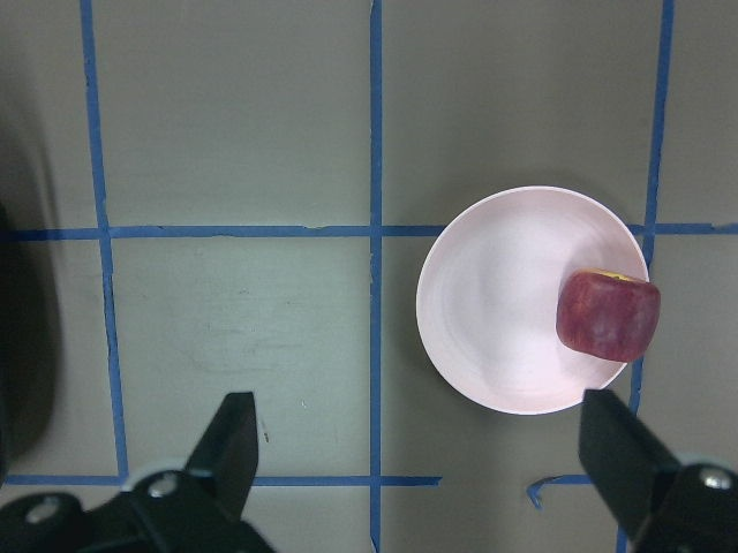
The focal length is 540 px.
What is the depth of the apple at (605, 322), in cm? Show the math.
Real span: about 6.6 cm
Opposite edges: (597, 357), (617, 274)
Span in the image = sqrt((617 - 597)^2 + (357 - 274)^2) = 85 px
Depth = focal length * real span / span in the image = 540 * 6.6 / 85 = 41.9 cm
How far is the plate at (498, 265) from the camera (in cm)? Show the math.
Real span: about 19.4 cm
Opposite edges: (499, 410), (556, 188)
Span in the image = sqrt((556 - 499)^2 + (410 - 188)^2) = 229 px
Depth = focal length * real span / span in the image = 540 * 19.4 / 229 = 45.7 cm
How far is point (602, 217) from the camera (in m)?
0.442
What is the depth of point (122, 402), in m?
0.494
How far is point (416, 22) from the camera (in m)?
0.441
